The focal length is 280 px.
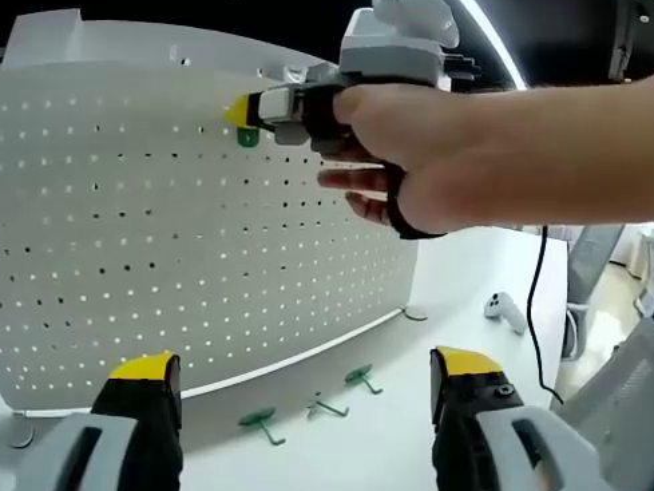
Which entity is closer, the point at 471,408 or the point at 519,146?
the point at 471,408

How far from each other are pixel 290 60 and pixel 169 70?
3.153 metres

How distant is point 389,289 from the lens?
52.1 centimetres

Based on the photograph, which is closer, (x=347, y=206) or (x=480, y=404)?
(x=480, y=404)

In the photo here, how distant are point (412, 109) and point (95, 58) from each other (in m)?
2.885

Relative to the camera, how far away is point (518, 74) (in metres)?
2.549

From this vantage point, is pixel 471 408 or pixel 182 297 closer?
pixel 471 408

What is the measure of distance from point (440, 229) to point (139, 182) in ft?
0.794

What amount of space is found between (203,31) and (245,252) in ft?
9.494

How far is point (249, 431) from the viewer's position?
257 mm

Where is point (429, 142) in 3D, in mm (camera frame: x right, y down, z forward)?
(49, -47, 120)

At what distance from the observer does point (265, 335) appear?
34.9cm

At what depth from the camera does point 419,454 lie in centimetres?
23.3

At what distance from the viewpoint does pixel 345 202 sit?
0.388m

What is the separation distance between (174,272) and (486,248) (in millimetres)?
1261

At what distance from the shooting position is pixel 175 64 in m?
0.198

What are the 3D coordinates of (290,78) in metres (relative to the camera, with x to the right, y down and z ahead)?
(-0.315, -1.558, 2.303)

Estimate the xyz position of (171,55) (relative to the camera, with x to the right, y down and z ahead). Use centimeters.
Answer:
(-123.3, -152.4, 164.9)

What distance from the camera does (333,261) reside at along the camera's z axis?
399mm

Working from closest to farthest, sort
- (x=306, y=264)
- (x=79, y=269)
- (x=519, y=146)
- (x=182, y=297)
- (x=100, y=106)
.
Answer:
1. (x=519, y=146)
2. (x=100, y=106)
3. (x=79, y=269)
4. (x=182, y=297)
5. (x=306, y=264)

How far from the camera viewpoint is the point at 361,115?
5.48 inches

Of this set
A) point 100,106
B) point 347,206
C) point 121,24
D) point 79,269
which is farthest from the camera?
point 121,24

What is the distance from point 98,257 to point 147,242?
5.3 centimetres
